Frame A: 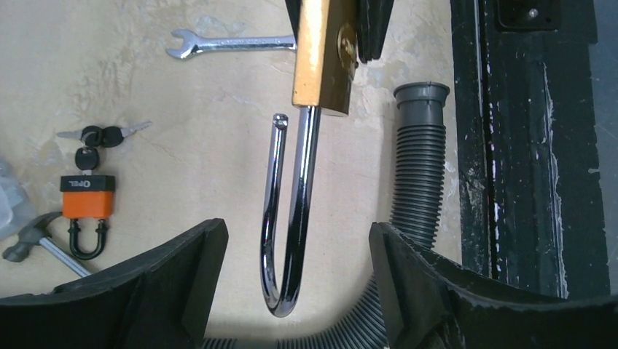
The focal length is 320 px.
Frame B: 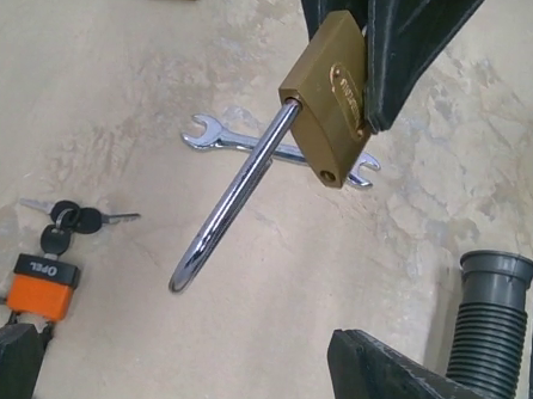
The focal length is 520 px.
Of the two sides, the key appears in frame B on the left.
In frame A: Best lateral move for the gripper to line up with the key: left.
